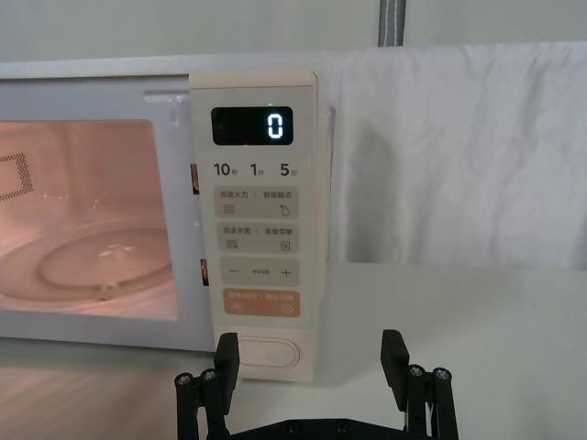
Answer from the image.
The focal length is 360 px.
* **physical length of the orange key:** 5.8 cm
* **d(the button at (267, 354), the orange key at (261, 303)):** 4.7 cm
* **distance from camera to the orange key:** 27.4 cm
